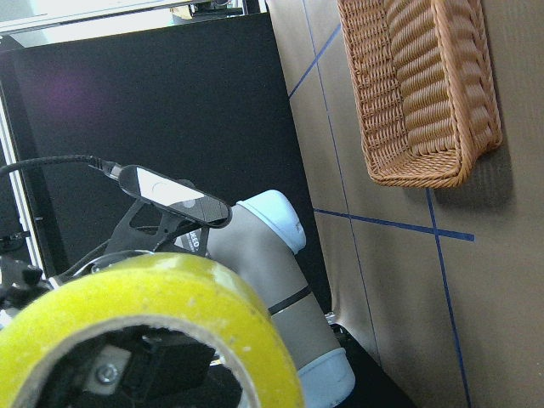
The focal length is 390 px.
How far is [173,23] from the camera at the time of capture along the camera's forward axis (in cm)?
135.6

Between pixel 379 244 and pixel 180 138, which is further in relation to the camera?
pixel 180 138

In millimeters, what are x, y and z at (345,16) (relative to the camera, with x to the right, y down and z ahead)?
(108, -278, 587)

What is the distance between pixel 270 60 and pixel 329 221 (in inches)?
23.94

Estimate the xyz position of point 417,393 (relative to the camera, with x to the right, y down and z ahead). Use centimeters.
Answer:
(29.9, 39.5, 81.0)

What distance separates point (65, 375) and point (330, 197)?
3.283 ft

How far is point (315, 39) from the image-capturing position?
94.3 centimetres

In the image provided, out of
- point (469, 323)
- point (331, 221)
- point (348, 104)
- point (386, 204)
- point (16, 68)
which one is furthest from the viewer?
point (16, 68)

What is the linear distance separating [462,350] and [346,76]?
0.547 metres

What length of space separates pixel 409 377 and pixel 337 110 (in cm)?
60.7

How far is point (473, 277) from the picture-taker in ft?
1.731

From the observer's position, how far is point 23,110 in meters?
1.288

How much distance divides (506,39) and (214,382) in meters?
0.399

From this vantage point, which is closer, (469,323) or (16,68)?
(469,323)

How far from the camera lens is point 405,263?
2.403 ft

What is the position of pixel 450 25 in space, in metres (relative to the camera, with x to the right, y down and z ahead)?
(0.167, -0.168, 0.371)

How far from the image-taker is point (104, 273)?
155mm

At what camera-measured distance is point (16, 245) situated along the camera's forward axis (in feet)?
4.125

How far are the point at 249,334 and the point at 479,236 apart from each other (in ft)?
1.412

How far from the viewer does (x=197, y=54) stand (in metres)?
1.348

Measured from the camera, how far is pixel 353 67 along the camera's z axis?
0.595 meters

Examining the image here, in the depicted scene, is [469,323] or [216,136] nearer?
[469,323]

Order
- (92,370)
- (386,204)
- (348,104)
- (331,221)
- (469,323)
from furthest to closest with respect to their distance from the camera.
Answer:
1. (331,221)
2. (348,104)
3. (386,204)
4. (469,323)
5. (92,370)
